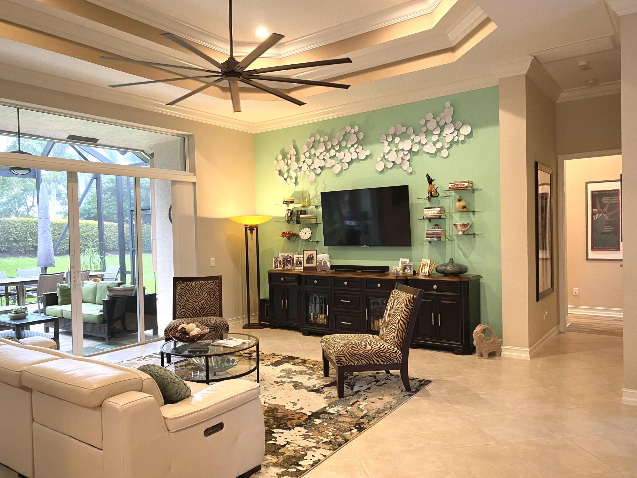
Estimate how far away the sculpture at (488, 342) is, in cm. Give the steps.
Opposite edges: (486, 324), (486, 358)
Real span ≈ 39.3 cm
Span in the image = 358 − 324 = 34 px
Focal length ≈ 480 px
Distance = focal length × real span ÷ span in the image = 480 × 39.3 ÷ 34 = 554.8 cm
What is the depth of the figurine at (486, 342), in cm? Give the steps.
Opposite edges: (486, 324), (486, 358)
Real span ≈ 39.4 cm
Span in the image = 358 − 324 = 34 px
Distance = focal length × real span ÷ span in the image = 480 × 39.4 ÷ 34 = 556.2 cm
